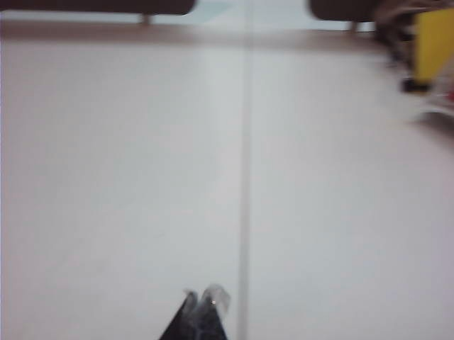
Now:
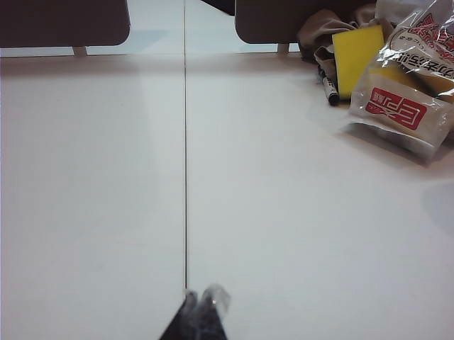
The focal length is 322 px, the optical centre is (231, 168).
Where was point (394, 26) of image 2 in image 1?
out of view
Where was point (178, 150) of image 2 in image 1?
[237, 125]
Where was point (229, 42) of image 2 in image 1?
[296, 17]
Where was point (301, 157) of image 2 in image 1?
[368, 144]
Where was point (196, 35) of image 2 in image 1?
[262, 8]
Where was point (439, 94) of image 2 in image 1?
out of view
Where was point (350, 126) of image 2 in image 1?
[425, 115]
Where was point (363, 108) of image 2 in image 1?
[444, 96]
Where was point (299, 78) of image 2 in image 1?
[369, 60]
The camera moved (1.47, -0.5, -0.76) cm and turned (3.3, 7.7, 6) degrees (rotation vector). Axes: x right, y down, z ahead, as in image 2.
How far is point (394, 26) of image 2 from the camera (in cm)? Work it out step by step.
Match in image 1: out of view, so can't triangulate
Depth ≈ 47.9 cm
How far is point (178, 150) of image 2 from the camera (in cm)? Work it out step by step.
Match in image 1: (237, 125)
Lens distortion: small
With the camera's turn undone = (237, 125) rotated by (-3.3, -7.7, -6) degrees = (190, 145)
Parallax in x = 190 − 178 = 12 px
Pixels from centre = 190 − 231 = -41 px
Depth = (focal length × move right − pixels from centre × move ahead) / parallax = (322 × 1.47 − (-41) × (-0.76)) / 12 = (473.34 − 31.16) / 12 = 442.18 / 12 = 36.8 cm
